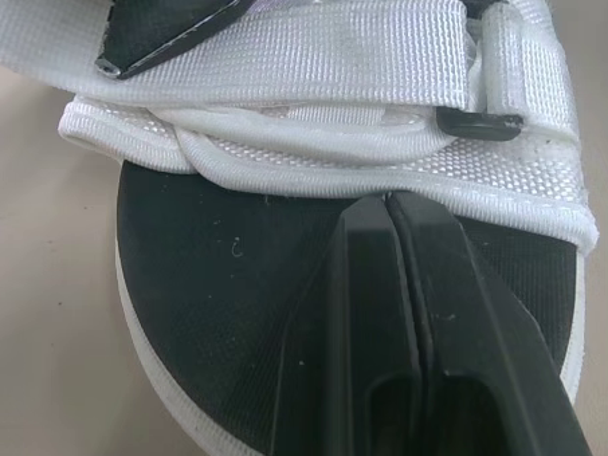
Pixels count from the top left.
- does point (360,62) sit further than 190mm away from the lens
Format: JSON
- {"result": false}
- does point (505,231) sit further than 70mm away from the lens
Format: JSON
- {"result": true}
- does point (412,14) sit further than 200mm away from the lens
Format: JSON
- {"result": false}
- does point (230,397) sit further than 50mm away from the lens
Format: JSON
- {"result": true}
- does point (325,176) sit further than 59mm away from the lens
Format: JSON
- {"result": true}
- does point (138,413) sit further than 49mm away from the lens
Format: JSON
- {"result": true}
